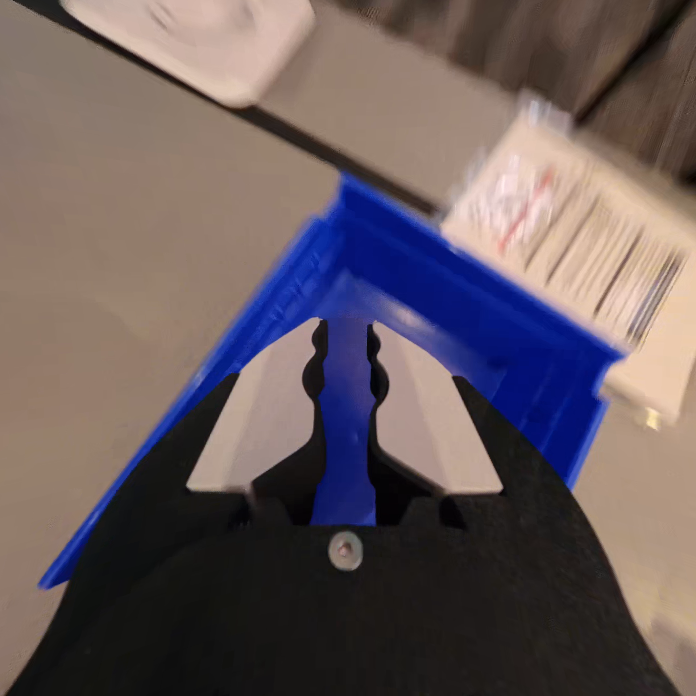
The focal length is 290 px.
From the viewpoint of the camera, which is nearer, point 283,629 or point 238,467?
point 283,629

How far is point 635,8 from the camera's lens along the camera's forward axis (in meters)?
1.332

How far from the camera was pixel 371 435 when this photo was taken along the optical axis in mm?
74

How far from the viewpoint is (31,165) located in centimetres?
28.6

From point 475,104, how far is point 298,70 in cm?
20.0

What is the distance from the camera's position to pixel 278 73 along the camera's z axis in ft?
1.046

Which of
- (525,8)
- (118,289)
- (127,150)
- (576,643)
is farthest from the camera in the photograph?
(525,8)

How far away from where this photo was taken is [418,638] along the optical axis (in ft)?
0.131

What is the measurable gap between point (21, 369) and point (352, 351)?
29.1 cm

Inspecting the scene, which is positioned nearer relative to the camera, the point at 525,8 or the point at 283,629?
the point at 283,629

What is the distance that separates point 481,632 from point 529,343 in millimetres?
226

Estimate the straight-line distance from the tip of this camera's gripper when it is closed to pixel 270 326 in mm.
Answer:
82

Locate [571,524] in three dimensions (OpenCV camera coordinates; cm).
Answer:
(4.3, 3.4, 5.7)

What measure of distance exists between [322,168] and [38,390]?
1.094ft

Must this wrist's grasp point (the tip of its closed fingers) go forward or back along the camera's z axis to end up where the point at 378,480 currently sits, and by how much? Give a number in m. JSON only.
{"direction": "back", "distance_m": 0.069}

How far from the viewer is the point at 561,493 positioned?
62mm

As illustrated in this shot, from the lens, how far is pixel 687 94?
1.270m

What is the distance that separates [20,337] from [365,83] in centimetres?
42.6

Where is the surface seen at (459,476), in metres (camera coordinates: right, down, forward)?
(0.025, 0.028, 0.065)

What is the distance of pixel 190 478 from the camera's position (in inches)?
2.47

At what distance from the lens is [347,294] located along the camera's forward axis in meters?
0.283

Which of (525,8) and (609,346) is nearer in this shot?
(609,346)

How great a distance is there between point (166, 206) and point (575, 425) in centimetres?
38.8

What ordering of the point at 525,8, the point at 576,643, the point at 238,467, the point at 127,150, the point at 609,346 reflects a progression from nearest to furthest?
the point at 576,643 < the point at 238,467 < the point at 609,346 < the point at 127,150 < the point at 525,8

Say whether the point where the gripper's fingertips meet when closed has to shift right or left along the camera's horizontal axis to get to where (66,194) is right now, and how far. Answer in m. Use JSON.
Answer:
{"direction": "left", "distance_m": 0.273}

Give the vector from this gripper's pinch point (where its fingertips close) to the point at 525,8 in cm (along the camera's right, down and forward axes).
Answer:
(78.6, -149.4, 115.3)

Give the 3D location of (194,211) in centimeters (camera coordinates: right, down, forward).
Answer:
(-15.2, -13.5, 28.9)
